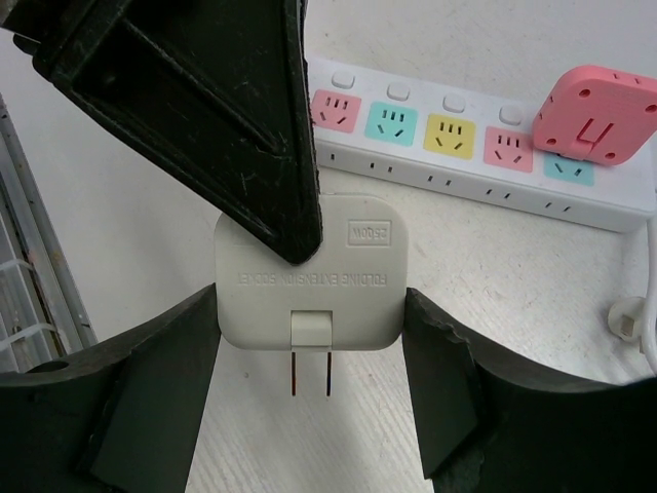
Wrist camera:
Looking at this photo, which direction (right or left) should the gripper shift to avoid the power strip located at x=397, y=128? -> Left.
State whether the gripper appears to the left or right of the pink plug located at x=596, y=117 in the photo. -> Left.
